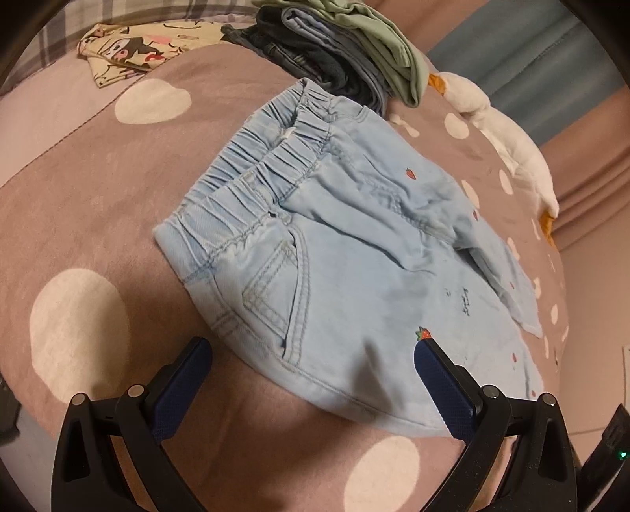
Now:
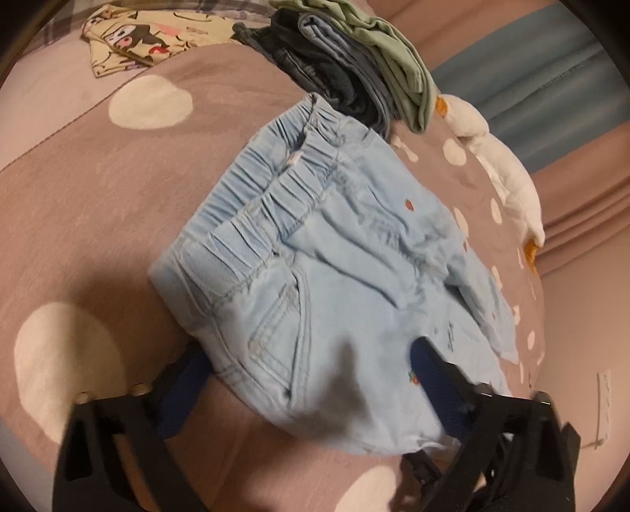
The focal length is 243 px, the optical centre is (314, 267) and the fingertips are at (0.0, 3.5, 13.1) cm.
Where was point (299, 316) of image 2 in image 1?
[297, 270]
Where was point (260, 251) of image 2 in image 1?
[256, 210]
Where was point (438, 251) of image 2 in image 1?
[441, 213]
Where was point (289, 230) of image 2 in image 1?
[285, 194]
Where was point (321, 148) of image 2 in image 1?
[312, 123]
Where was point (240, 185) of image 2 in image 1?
[237, 158]
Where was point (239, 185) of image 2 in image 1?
[236, 158]
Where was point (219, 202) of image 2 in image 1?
[217, 173]
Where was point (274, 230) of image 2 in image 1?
[270, 193]
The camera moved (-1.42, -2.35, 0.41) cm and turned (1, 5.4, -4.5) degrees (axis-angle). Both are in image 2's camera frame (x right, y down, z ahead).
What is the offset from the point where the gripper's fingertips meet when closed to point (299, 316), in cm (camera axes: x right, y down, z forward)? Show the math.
In image 1: (297, 270)
Lens distortion: small
Corrected for the turn = (297, 270) rotated by (-1, -5.4, 4.5) degrees = (273, 272)
Shift in y = 272 − 316 = -44 px
Pixels from centre = 272 − 267 = 5 px
Depth = (focal length × move down − pixels from centre × move ahead) ÷ shift = (243 × (-2.35) − 5 × 0.41) ÷ (-44) = (-571.05 − 2.05) ÷ (-44) = -573.1 ÷ (-44) = 13.0 cm
Right of the camera = (x − centre x) × depth ÷ focal length = (299 − 314) × 13.0 ÷ 243 = -0.8 cm
Down from the camera = (y − centre y) × depth ÷ focal length = (316 − 267) × 13.0 ÷ 243 = 2.6 cm
Offset = (right, down, depth) − fingertips = (-0.8, 2.6, 13.0) − (0.0, 3.5, 13.1) = (-0.8, -0.9, -0.1) cm
Is that point where the fingertips would close? yes
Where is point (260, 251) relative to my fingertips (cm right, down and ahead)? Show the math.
In image 1: (256, 210)
Lens distortion: small
Corrected for the turn = (256, 210) rotated by (-1, -5.4, 4.5) degrees = (236, 208)
Shift in y = 208 − 251 = -43 px
Pixels from centre = 208 − 267 = -59 px
Depth = (focal length × move down − pixels from centre × move ahead) ÷ shift = (243 × (-2.35) − (-59) × 0.41) ÷ (-43) = (-571.05 − (-24.19)) ÷ (-43) = -546.86 ÷ (-43) = 12.7 cm
Right of the camera = (x − centre x) × depth ÷ focal length = (260 − 314) × 12.7 ÷ 243 = -2.8 cm
Down from the camera = (y − centre y) × depth ÷ focal length = (251 − 267) × 12.7 ÷ 243 = -0.8 cm
Offset = (right, down, depth) − fingertips = (-2.8, -0.8, 12.7) − (0.0, 3.5, 13.1) = (-2.8, -4.3, -0.4) cm
Is that point where the fingertips would close? no
